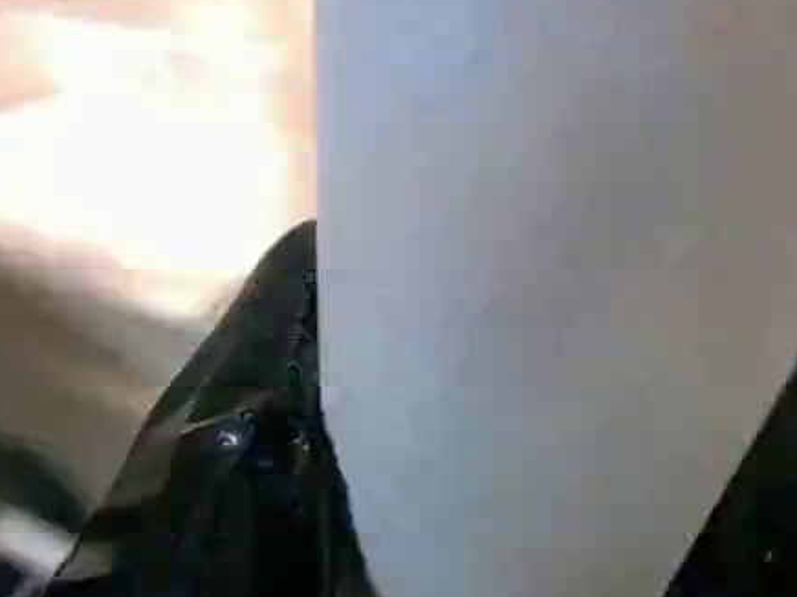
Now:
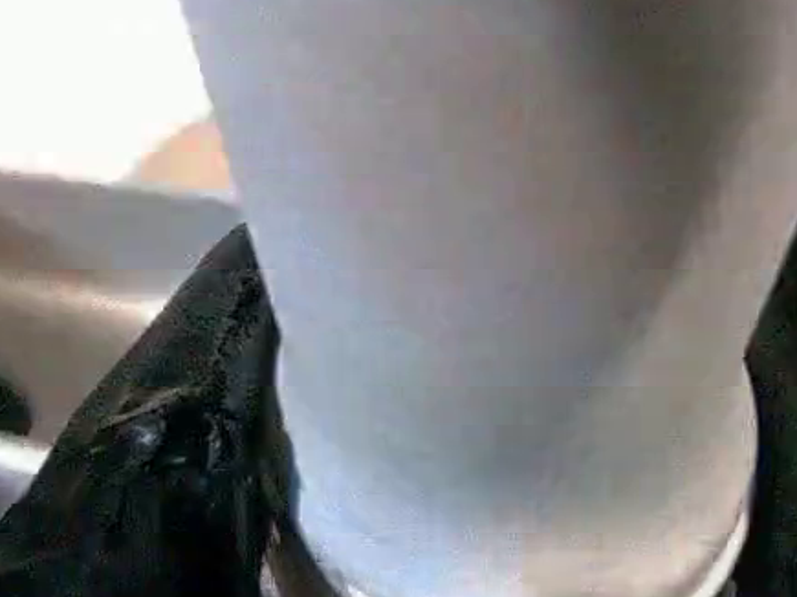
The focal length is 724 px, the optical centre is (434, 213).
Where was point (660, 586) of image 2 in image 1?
out of view
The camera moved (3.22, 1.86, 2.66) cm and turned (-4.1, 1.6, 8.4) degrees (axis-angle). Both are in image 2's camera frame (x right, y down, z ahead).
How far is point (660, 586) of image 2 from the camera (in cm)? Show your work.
Match in image 1: out of view, so can't triangulate
Estimated depth ~ 7.2 cm
